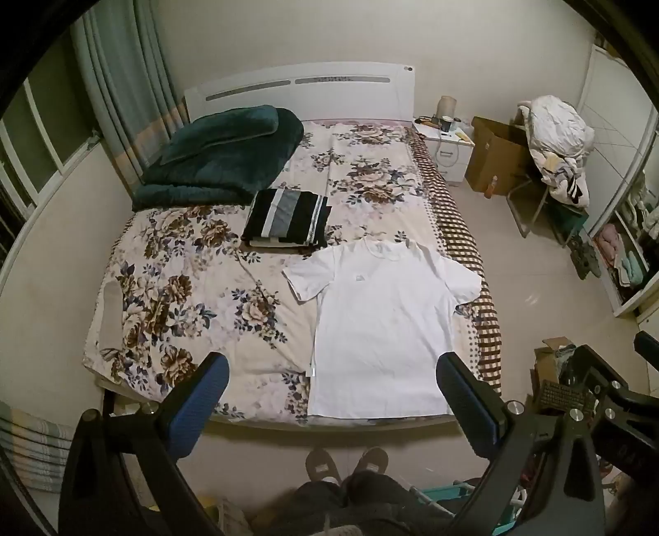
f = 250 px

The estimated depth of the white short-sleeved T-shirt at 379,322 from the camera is 0.74 m.
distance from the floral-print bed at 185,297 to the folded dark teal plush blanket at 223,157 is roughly 0.67 m
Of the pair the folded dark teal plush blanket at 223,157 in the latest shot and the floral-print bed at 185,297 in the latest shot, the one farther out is the folded dark teal plush blanket.
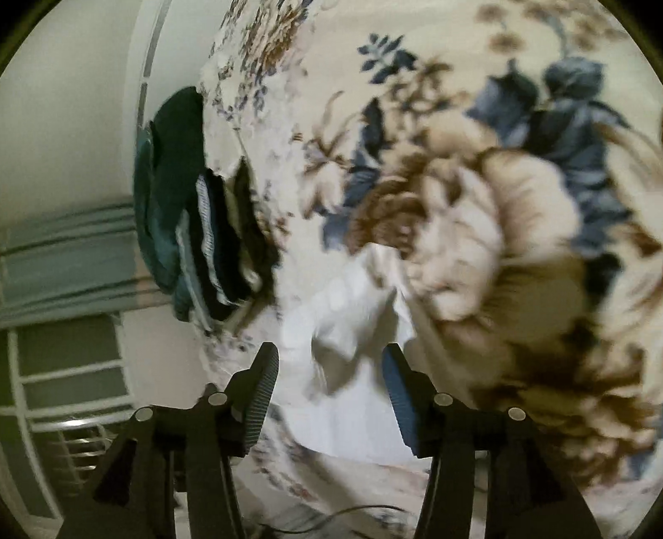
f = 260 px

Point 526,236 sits 0.14 m from the camera.
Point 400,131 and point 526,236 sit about 0.15 m from each other.
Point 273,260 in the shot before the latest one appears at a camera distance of 0.87 m.
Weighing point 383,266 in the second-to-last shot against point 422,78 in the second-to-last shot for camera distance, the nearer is point 383,266 in the second-to-last shot.
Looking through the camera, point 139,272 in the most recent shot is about 1.61 m away.
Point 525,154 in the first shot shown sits 1.33 m from the camera.
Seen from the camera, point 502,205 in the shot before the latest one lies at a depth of 1.78 m.
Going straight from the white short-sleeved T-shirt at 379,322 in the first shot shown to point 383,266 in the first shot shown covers 0.20 m.
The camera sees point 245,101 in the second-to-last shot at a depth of 1.42 m.
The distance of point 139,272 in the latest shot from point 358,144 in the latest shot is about 2.03 m.
